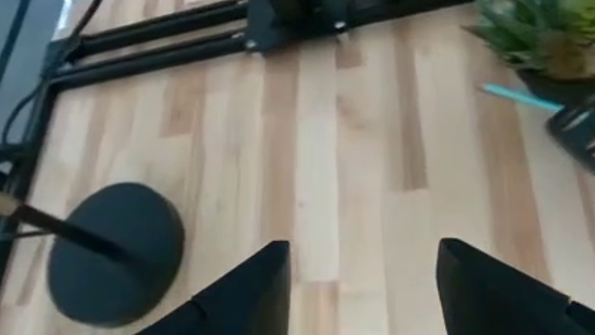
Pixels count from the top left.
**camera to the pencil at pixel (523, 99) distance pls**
about 460mm

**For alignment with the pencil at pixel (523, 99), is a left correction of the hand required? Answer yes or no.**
no

